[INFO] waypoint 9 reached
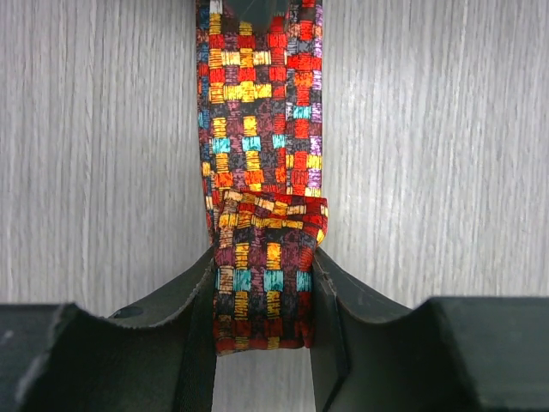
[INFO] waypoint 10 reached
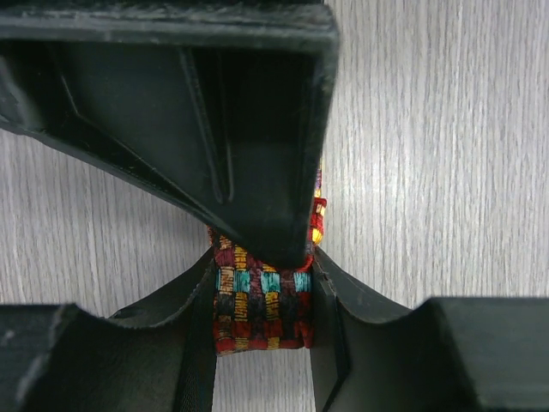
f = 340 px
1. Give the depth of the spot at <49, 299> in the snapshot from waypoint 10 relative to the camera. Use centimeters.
15.5
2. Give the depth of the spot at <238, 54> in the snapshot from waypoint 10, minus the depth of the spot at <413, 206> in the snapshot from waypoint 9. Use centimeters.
-8.8
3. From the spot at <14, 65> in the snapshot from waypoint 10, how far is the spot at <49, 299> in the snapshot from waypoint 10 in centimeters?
12.9
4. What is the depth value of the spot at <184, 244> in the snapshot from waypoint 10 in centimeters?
15.3
